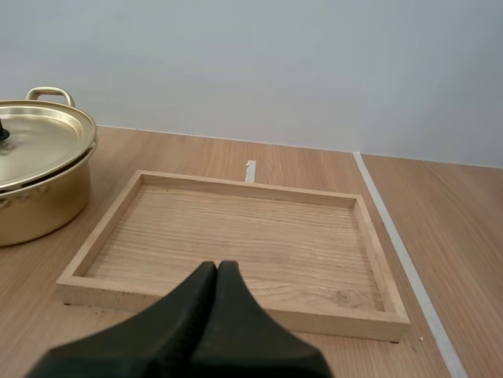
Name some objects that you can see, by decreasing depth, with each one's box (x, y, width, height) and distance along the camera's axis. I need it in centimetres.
gold pot lid: [0, 87, 96, 104], 28.4 cm
wooden tray: [57, 171, 352, 170], 28.3 cm
gold metal pot: [0, 87, 97, 159], 28.1 cm

